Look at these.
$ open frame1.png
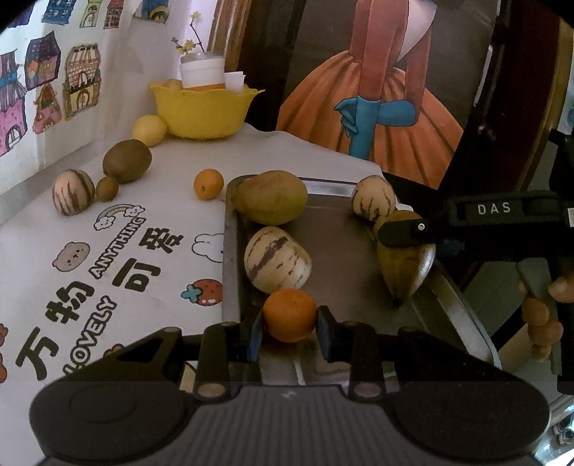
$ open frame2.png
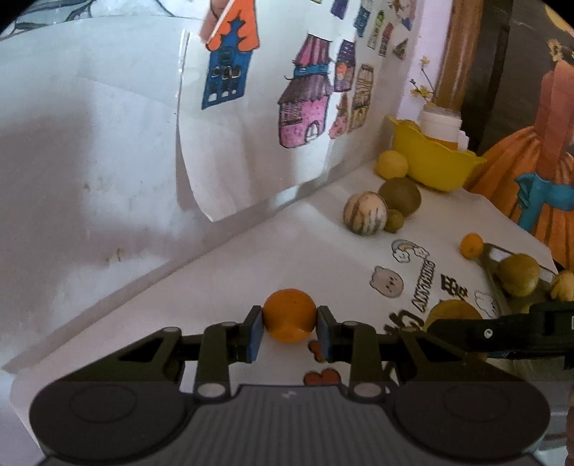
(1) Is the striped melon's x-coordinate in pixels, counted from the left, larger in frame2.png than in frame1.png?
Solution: yes
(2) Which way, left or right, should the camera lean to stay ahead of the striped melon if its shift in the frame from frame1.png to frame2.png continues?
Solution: right
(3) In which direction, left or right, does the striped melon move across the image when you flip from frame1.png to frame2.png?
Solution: right
